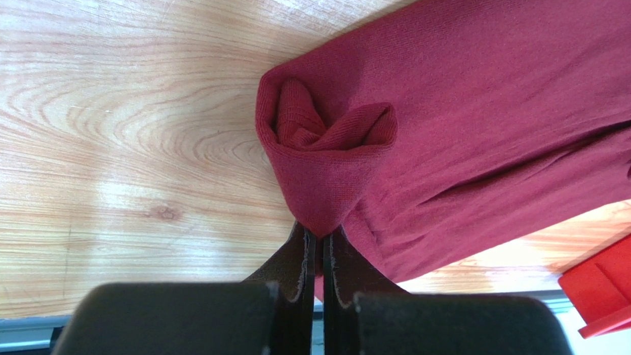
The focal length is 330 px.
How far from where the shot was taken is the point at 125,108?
123 millimetres

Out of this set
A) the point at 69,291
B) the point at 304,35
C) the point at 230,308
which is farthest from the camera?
the point at 69,291

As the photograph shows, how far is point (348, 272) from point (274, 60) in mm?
82

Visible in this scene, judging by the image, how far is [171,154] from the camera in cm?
14.3

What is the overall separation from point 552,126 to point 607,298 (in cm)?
35.3

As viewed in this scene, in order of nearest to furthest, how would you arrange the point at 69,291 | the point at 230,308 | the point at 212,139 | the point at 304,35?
1. the point at 230,308
2. the point at 304,35
3. the point at 212,139
4. the point at 69,291

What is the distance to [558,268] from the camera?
0.422m

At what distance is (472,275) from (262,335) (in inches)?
15.21

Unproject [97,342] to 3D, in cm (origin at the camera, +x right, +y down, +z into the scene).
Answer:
(-2.0, 1.5, 3.0)

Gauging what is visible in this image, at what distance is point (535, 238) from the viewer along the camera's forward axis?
1.064 ft

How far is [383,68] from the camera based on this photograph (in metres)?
0.131

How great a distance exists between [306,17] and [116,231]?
142 millimetres

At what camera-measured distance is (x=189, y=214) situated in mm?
174

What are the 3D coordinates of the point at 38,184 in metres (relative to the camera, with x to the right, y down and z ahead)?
(-0.116, 0.003, 0.138)

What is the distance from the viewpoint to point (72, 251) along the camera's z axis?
0.571ft

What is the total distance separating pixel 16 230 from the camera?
154mm

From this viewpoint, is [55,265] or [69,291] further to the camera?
[69,291]

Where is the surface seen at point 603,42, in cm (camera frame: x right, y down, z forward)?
(13.7, -6.4, 15.2)

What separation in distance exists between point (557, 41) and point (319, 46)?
0.367ft

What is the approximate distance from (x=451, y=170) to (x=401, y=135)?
2.07 inches

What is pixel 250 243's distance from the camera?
0.208 m

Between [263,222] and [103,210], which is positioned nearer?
[103,210]

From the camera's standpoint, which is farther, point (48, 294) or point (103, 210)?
point (48, 294)
